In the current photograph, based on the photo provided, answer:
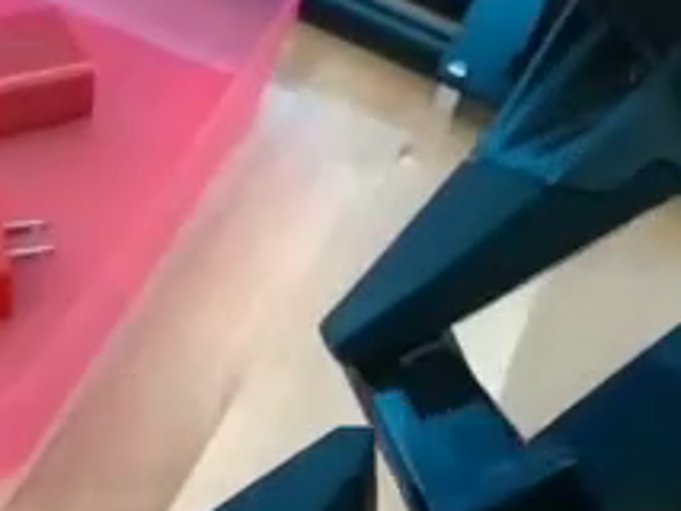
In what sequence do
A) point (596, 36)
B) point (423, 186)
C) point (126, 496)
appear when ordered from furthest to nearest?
point (423, 186), point (126, 496), point (596, 36)

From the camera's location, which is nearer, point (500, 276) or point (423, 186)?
point (500, 276)

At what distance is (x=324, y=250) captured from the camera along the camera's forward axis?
0.447 metres

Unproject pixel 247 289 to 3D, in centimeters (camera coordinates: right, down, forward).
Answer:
(-3.6, 1.4, 42.6)

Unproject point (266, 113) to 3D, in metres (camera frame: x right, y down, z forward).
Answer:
(-0.033, -0.066, 0.492)

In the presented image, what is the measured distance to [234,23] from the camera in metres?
0.498

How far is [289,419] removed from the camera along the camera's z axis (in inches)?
15.44

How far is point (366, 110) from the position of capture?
0.509m

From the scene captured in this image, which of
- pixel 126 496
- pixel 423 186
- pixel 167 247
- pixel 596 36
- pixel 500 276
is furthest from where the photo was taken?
pixel 423 186

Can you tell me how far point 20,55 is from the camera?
17.49 inches

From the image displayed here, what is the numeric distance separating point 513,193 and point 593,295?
34.0 cm

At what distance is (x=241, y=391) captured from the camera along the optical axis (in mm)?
396

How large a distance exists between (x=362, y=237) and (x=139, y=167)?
3.92 inches

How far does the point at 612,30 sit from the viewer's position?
0.155 m

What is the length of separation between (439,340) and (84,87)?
34.3cm

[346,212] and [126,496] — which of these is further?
[346,212]

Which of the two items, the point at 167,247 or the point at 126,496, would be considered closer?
the point at 126,496

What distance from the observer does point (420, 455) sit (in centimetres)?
13.0

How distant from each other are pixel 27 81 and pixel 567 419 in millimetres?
329

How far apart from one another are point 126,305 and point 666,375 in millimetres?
262

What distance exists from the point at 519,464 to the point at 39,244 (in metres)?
0.322

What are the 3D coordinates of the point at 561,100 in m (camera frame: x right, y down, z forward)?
(0.032, -0.023, 0.150)

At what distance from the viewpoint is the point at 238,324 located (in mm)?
415
